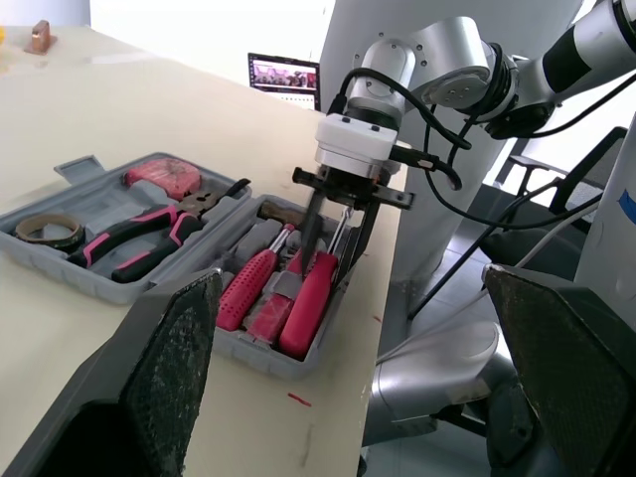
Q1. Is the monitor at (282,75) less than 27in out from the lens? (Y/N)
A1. N

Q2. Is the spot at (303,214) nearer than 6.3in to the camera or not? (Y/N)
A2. N

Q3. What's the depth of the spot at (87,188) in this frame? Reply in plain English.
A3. Close to 12.4in.

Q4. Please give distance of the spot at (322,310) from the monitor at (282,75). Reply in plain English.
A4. 38.2in or so.

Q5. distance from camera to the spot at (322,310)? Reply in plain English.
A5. About 10.8in.

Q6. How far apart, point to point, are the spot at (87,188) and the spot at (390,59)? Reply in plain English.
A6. roughly 10.4in

